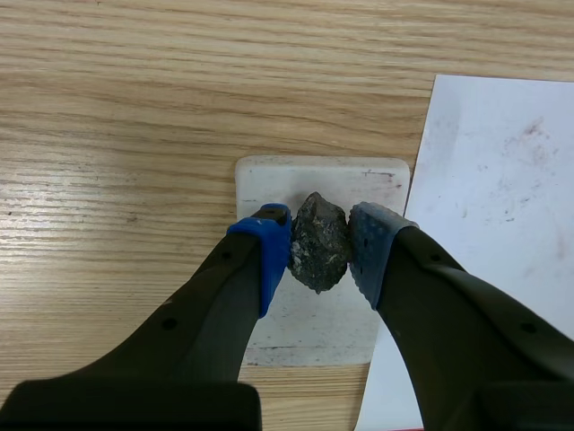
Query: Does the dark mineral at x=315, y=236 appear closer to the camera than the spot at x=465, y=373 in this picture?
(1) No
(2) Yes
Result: (1)
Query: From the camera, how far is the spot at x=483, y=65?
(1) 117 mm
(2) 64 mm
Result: (1)
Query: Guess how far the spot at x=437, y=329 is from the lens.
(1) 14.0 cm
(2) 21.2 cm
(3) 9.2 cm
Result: (3)
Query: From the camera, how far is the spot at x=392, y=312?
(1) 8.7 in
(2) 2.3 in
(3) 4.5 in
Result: (3)
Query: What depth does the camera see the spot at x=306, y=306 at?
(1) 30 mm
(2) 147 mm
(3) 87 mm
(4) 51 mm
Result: (2)
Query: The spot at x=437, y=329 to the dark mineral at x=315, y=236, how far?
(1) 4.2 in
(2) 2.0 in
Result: (2)
